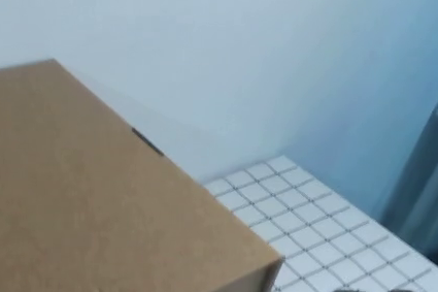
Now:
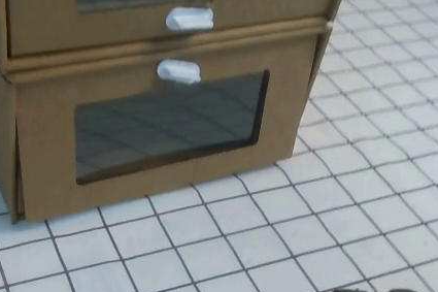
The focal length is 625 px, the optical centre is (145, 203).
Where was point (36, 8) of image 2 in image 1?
out of view
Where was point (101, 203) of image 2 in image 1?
out of view
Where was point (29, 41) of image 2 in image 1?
out of view
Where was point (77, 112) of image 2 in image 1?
out of view
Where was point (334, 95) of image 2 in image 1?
out of view
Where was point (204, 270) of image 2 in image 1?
out of view
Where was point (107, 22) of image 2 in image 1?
out of view
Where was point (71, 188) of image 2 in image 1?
out of view
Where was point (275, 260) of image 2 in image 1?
out of view
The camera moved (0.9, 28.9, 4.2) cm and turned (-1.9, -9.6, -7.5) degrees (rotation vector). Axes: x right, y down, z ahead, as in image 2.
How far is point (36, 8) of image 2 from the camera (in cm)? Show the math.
Match in image 1: out of view, so can't triangulate
Depth ≈ 40.7 cm
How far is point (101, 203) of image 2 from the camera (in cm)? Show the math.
Match in image 1: out of view, so can't triangulate
Depth ≈ 53.7 cm
